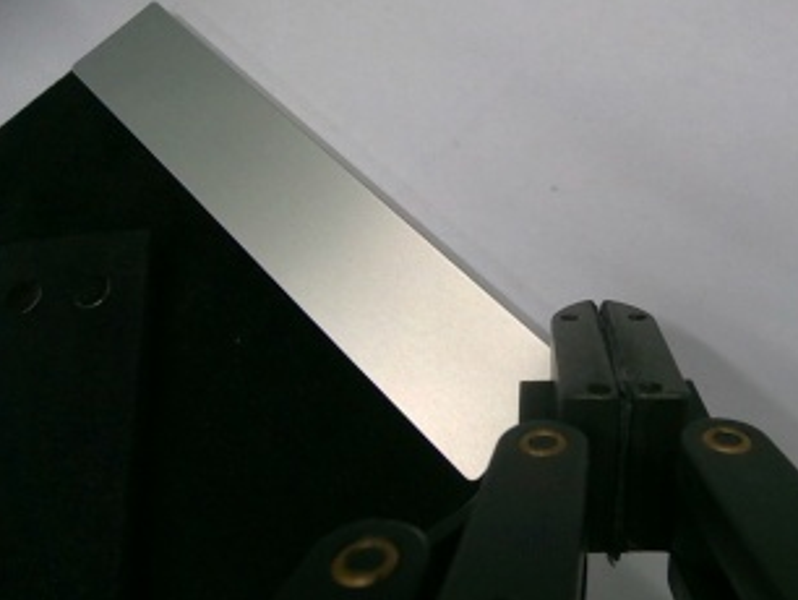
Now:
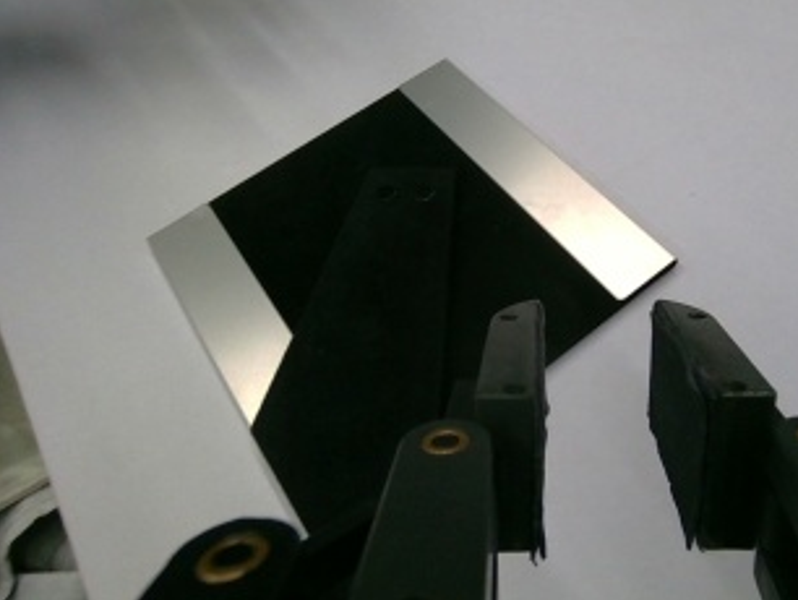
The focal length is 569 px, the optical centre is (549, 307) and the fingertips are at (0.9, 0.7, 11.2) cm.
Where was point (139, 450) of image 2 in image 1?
out of view
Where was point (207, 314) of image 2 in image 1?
out of view
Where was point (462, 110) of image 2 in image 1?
[181, 100]
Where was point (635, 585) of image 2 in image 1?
out of view
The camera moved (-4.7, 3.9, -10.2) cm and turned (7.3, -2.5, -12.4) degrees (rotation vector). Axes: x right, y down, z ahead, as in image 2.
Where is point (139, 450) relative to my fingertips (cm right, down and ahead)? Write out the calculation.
In image 1: out of view, so can't triangulate
Estimated depth ≈ 20.4 cm
Right of the camera ≈ -14.9 cm
Down from the camera ≈ 5.2 cm
Offset = (right, down, depth) − fingertips = (-14.9, 5.2, 20.4) − (0.9, 0.7, 11.2) = (-15.8, 4.5, 9.2) cm
Is that point where the fingertips would close? no
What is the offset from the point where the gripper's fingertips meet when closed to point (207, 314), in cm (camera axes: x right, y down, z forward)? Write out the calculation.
In image 1: out of view, so can't triangulate
Estimated depth ≈ 22.7 cm
Right of the camera ≈ -13.8 cm
Down from the camera ≈ 0.3 cm
Offset = (right, down, depth) − fingertips = (-13.8, 0.3, 22.7) − (0.9, 0.7, 11.2) = (-14.7, -0.4, 11.5) cm
Is that point where the fingertips would close? no
